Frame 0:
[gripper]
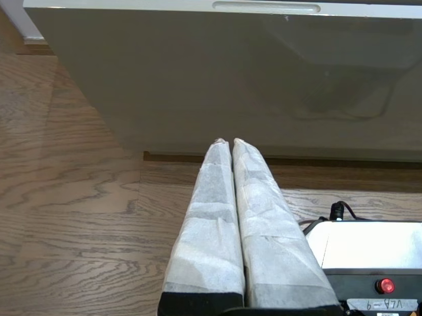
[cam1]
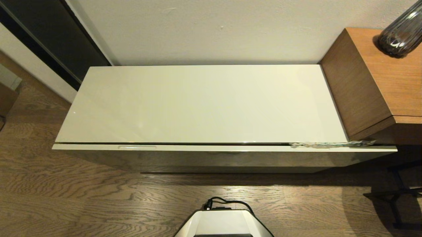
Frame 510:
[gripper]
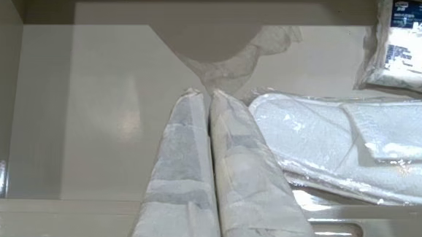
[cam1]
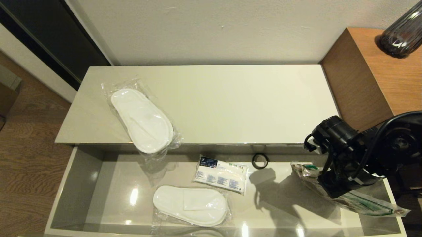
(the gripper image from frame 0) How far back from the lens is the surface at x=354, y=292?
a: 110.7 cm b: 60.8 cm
b: 60.8 cm
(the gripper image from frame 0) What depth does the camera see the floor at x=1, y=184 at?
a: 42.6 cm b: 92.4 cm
b: 92.4 cm
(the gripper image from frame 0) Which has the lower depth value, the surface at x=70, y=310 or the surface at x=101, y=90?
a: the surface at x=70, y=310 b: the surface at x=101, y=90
b: the surface at x=101, y=90
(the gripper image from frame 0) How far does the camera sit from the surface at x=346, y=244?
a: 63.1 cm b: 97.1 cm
a: 63.1 cm
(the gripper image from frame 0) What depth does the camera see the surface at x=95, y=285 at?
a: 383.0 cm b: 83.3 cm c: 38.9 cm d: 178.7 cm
b: 83.3 cm
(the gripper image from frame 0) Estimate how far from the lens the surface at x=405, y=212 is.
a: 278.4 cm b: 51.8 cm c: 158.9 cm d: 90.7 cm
d: 90.7 cm
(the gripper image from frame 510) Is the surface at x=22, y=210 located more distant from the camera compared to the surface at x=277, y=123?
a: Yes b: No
b: No
